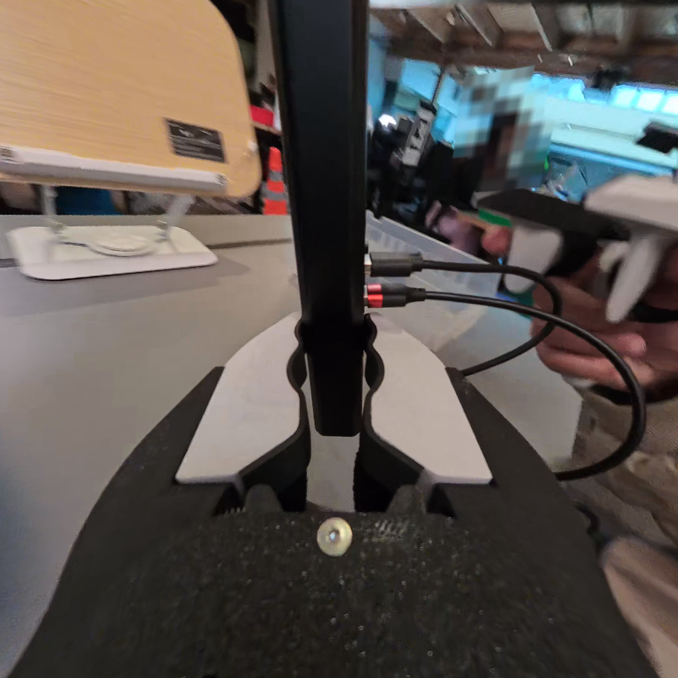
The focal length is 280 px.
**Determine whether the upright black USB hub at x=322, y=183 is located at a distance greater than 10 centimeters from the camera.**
no

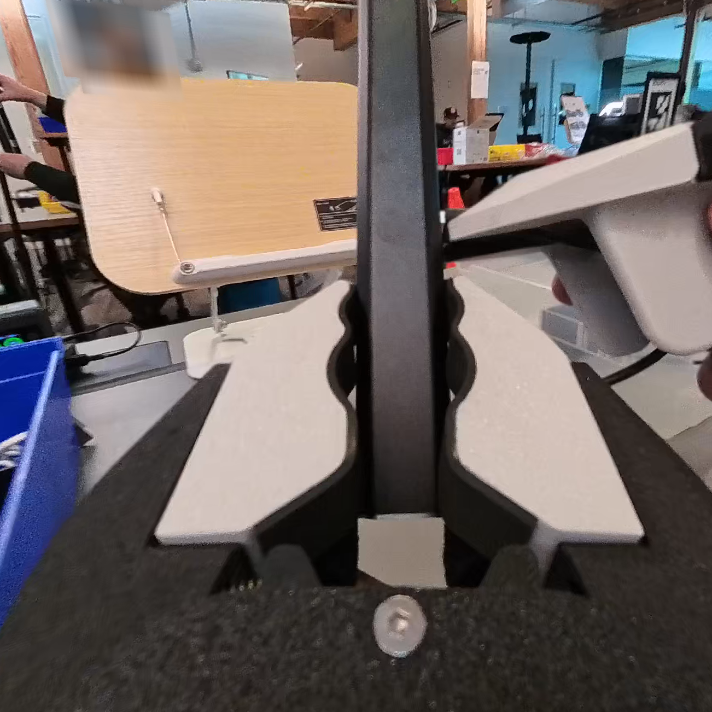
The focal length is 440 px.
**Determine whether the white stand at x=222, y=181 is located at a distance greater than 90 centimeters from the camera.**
no

